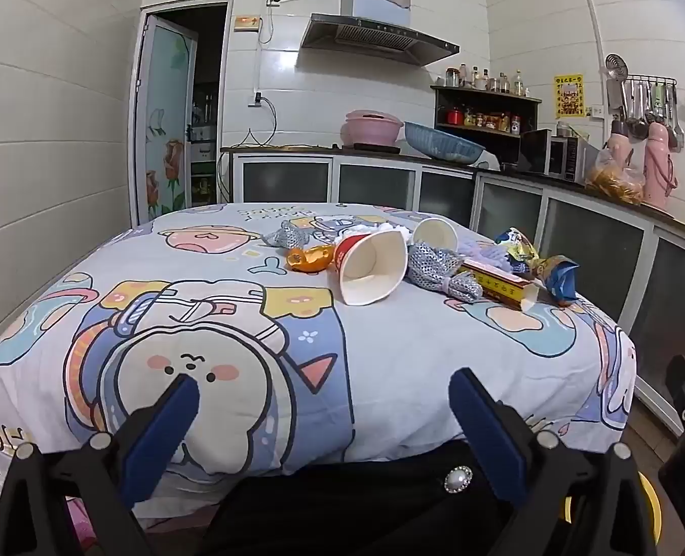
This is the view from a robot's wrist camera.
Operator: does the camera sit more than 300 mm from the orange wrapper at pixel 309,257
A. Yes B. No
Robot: A.
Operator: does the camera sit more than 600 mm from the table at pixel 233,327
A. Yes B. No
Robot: B.
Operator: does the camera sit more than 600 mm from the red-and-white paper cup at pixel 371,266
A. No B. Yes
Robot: A.
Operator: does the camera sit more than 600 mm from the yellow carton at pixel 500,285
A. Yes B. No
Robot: B.
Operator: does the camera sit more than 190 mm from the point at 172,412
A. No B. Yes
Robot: A.
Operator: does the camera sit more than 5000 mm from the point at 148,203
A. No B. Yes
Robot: A.
